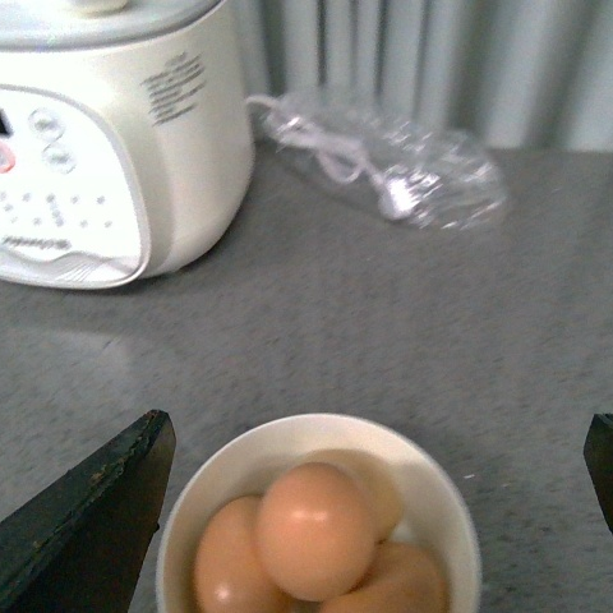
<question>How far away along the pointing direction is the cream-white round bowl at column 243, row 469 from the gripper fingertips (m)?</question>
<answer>0.084 meters</answer>
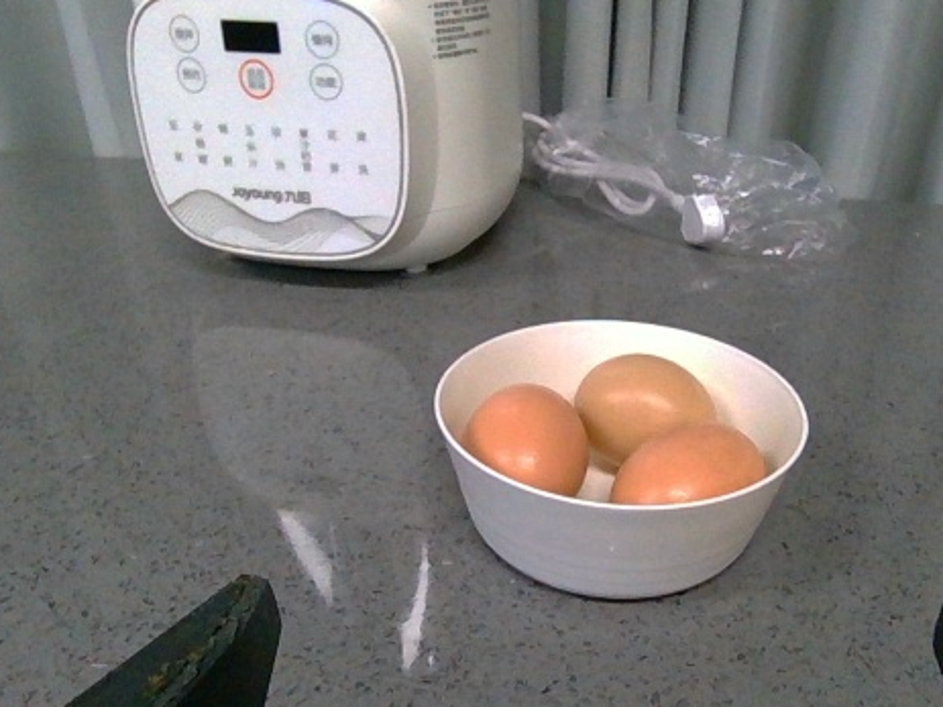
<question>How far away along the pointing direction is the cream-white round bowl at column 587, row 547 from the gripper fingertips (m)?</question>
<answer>0.106 meters</answer>
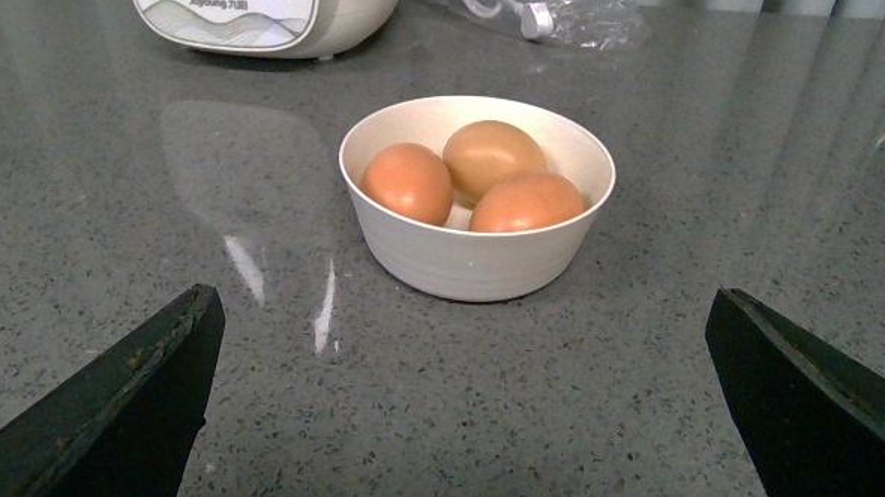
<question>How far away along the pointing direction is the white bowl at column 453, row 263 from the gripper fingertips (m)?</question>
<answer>0.106 meters</answer>
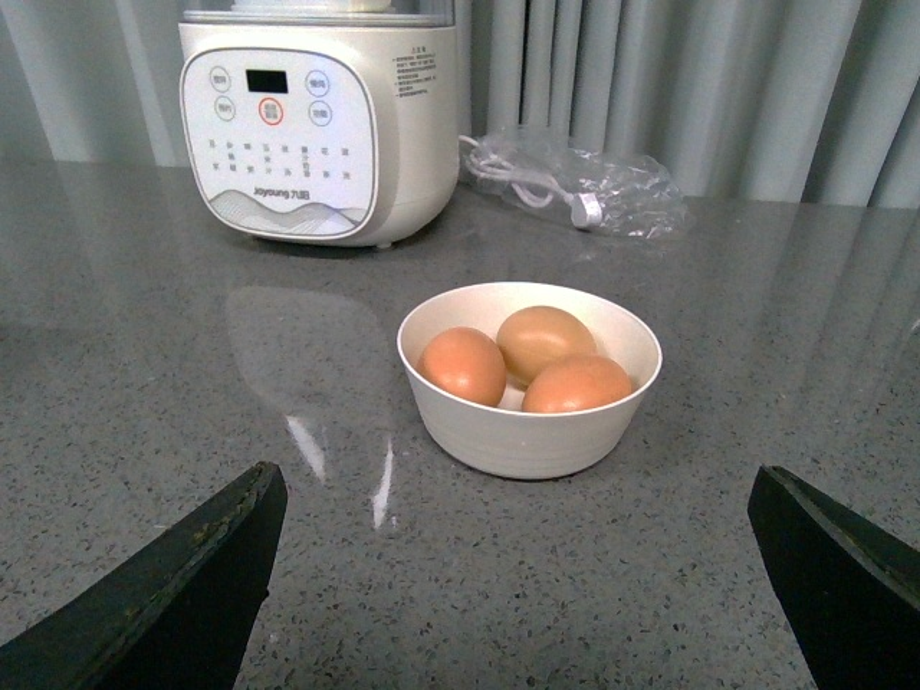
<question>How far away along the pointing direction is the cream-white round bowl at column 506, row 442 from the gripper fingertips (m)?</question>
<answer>0.105 meters</answer>
